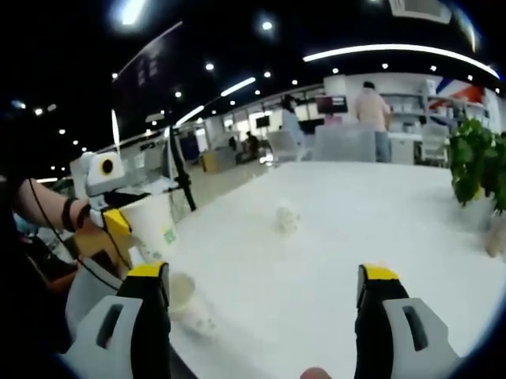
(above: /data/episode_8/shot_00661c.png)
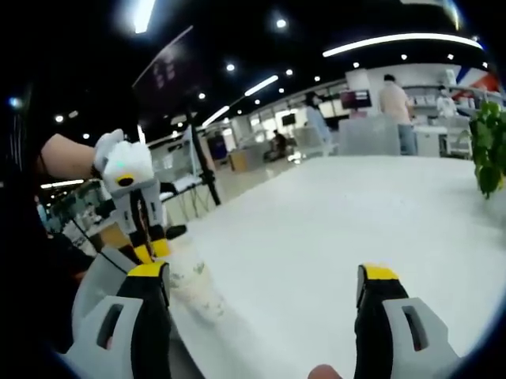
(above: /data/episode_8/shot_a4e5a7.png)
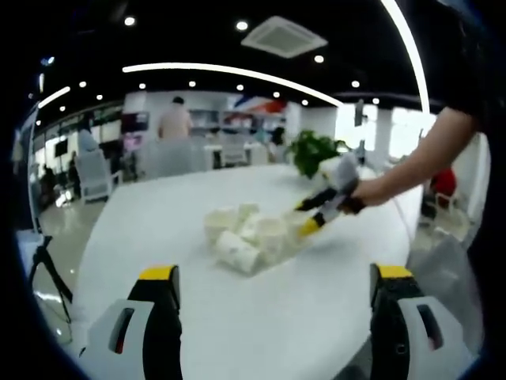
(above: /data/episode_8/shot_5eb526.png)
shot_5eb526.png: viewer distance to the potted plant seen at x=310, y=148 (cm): 77
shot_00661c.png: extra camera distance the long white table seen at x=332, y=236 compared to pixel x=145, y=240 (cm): 24
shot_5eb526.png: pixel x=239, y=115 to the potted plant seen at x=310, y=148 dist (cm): 515
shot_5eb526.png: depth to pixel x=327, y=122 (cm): 564
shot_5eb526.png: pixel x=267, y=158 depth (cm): 336
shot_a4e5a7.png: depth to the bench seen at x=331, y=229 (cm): 38
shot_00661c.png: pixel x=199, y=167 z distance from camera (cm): 553
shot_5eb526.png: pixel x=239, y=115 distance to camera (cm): 514
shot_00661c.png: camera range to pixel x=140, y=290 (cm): 6
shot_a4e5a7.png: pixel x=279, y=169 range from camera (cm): 444
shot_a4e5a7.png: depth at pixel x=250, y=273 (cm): 32
